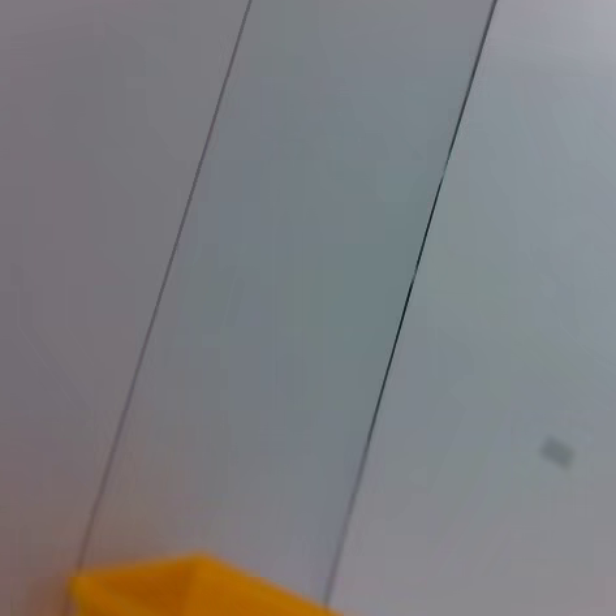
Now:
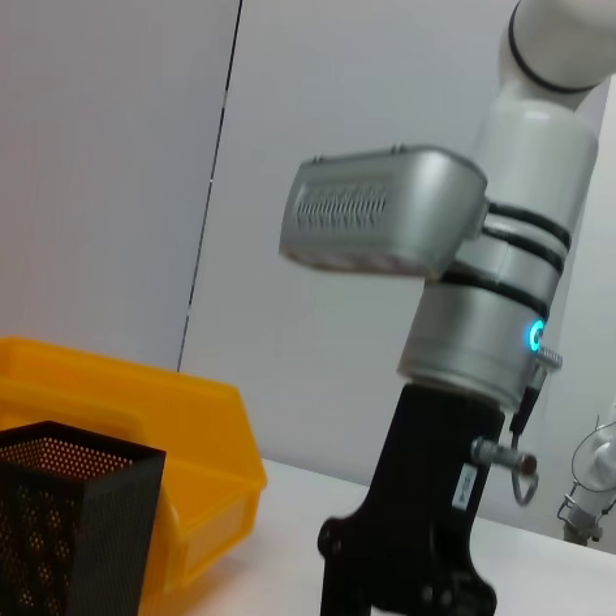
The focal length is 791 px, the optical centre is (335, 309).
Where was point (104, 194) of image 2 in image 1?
[291, 399]
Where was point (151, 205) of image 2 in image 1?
[330, 405]
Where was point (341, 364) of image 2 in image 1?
[511, 593]
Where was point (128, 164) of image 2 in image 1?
[315, 368]
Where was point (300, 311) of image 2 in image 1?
[468, 527]
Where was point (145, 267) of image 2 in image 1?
[316, 467]
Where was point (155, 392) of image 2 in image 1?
out of view
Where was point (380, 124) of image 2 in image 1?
[569, 340]
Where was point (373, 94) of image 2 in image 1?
[562, 309]
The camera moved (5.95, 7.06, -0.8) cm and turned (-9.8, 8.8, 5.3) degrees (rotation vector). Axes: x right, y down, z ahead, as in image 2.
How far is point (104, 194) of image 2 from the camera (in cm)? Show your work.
In image 1: (291, 399)
Lens distortion: small
Without the rotation = (291, 399) rotated by (9.8, -8.8, -5.3) degrees = (170, 273)
Parallax in y = 273 - 194 = 79 px
Pixels from centre = 273 - 309 = -36 px
Depth = (focal length * move down - pixels from centre * move ahead) / parallax = (791 * 7.06 - (-36) * (-0.8)) / 79 = (5584.46 - 28.8) / 79 = 5555.66 / 79 = 70.3 cm
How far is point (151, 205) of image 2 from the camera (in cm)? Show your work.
In image 1: (330, 405)
Lens distortion: small
Without the rotation = (330, 405) rotated by (9.8, -8.8, -5.3) degrees = (210, 275)
Parallax in y = 275 - 205 = 70 px
Pixels from centre = 275 - 309 = -34 px
Depth = (focal length * move down - pixels from centre * move ahead) / parallax = (791 * 7.06 - (-34) * (-0.8)) / 70 = (5584.46 - 27.2) / 70 = 5557.26 / 70 = 79.4 cm
